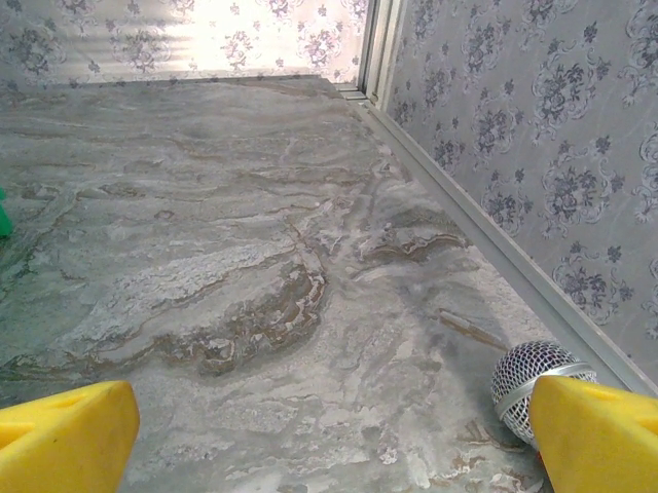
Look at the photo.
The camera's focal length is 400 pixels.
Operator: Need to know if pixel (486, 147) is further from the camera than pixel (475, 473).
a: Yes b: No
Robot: a
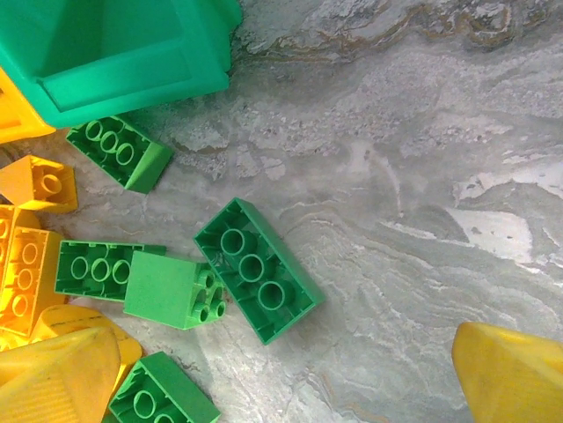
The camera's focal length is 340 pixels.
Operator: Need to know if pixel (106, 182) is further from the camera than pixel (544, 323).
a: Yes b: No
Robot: a
